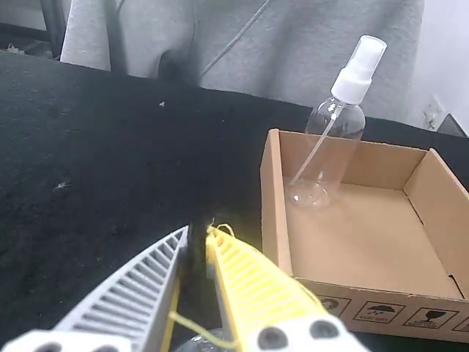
### gripper aperture needed for the small cap at [352, 83]?
0.019m.

### The small cap at [352, 83] and the black cloth at [108, 169]: which one is nearer to the camera?
The small cap.

### what is distance of the box at [382, 254] to the camera
0.273m.

